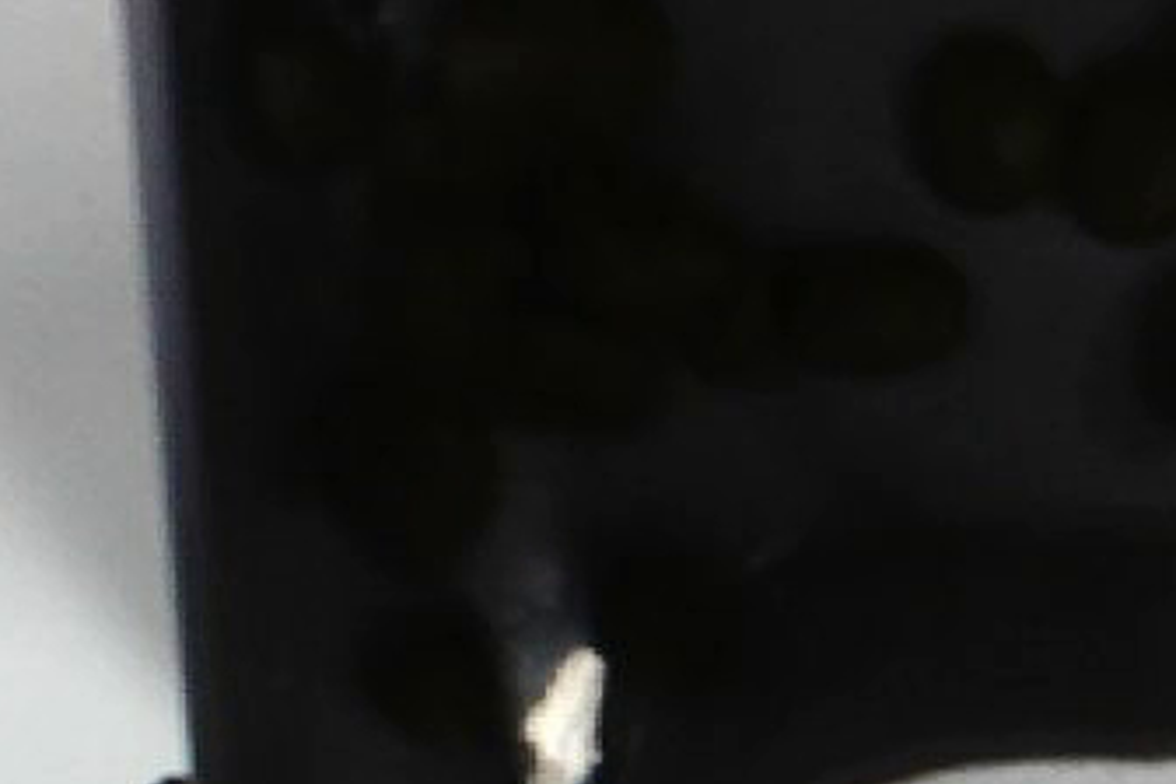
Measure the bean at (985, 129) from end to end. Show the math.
True size ≈ 1.2 cm
Edges: (985, 33), (985, 211)
Apparent size = 211 − 33 = 178 px
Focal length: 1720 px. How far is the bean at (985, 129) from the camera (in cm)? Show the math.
Depth = focal length × true size / apparent size = 1720 × 1.2 / 178 = 11.6 cm
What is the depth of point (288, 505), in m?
0.13
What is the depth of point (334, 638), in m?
0.13
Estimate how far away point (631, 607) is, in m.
0.13
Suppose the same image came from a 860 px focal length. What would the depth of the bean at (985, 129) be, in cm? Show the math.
Depth = focal length × true size / apparent size = 860 × 1.2 / 178 = 5.8 cm
